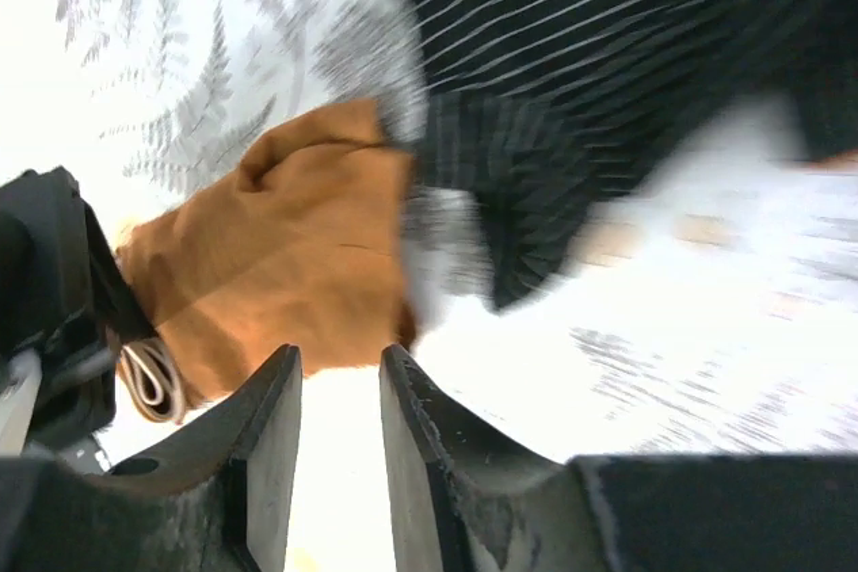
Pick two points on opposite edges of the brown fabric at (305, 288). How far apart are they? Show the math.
Actual size ≈ 9.2 cm
Endpoints: (239, 165), (346, 365)
Size in pixels = √((346 − 239)² + (365 − 165)²) = 227 px
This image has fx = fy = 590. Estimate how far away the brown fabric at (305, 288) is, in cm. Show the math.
Distance from the camera = focal length × actual size ÷ size in pixels = 590 × 9.2 ÷ 227 = 23.9 cm
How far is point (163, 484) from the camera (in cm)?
6.3
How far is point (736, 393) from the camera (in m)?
0.187
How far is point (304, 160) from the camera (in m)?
0.213
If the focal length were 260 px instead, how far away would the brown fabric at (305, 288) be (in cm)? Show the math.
Distance from the camera = focal length × actual size ÷ size in pixels = 260 × 9.2 ÷ 227 = 10.5 cm
